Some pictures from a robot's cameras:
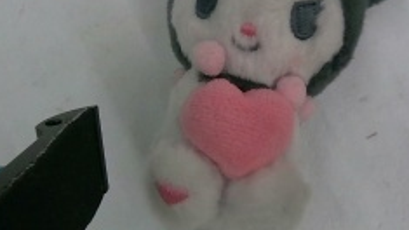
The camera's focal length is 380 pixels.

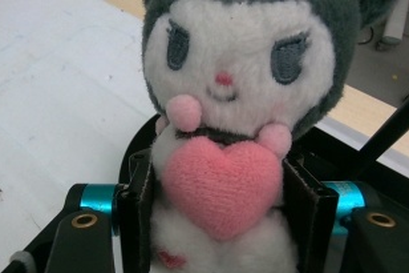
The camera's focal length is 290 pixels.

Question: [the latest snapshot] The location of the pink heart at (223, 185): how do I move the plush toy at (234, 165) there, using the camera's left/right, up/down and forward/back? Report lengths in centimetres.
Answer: 0.2 centimetres left, 0.4 centimetres down, 0.1 centimetres back

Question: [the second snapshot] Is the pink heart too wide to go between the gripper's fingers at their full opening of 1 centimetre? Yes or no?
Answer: yes

